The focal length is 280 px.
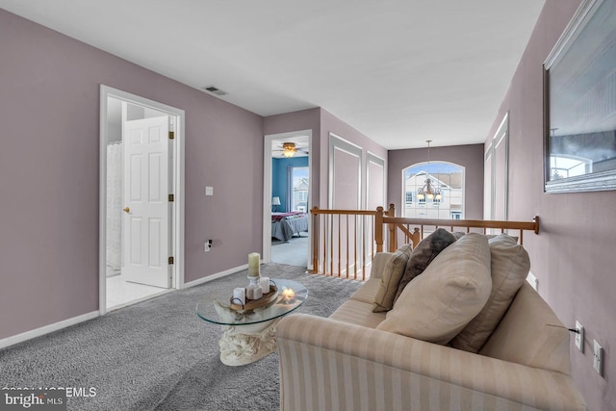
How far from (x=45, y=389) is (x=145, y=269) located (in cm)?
196

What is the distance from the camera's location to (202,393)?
1558 millimetres

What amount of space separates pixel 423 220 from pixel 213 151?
8.95ft

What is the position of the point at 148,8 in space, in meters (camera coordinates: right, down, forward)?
(-1.16, -1.44, 2.06)

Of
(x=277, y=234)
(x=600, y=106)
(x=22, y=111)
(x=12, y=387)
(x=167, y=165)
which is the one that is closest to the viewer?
(x=600, y=106)

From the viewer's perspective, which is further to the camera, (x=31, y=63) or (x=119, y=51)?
(x=119, y=51)

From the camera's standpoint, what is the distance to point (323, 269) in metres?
4.05

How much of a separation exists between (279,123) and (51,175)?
2973 millimetres

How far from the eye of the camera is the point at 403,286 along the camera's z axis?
150 centimetres

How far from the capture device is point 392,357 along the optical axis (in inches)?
33.2

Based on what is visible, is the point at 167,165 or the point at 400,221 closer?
the point at 400,221

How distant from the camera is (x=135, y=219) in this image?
3582 millimetres

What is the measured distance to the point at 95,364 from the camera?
1.83m

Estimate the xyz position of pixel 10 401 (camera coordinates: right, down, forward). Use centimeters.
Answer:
(-161, 106, 153)

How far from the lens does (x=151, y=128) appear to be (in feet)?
11.2

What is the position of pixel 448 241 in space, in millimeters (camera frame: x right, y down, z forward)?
(718, 183, 1451)

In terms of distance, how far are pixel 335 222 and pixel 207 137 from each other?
2.46m

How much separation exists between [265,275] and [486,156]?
532 cm

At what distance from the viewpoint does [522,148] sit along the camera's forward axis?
2.56 meters

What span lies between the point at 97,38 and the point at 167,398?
2836 mm

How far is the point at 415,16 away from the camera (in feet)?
7.04

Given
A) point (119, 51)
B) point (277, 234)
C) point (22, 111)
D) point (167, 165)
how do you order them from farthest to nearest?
point (277, 234) > point (167, 165) > point (119, 51) > point (22, 111)
